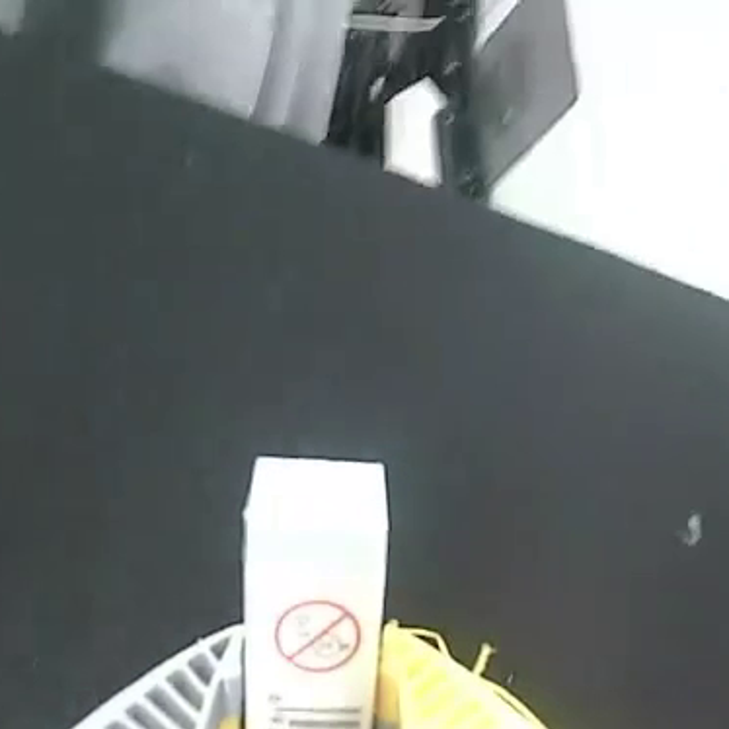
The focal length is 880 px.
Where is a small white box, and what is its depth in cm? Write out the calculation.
Location: (326, 677)
Edge pixels: (244, 679), (375, 679)
Size in the image = 375 − 244 = 131 px
True size ≈ 1.7 cm
Depth = focal length × true size ÷ size in the image = 880 × 1.7 ÷ 131 = 11.4 cm
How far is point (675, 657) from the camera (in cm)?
45.7
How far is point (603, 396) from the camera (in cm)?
52.8
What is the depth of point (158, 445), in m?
0.404
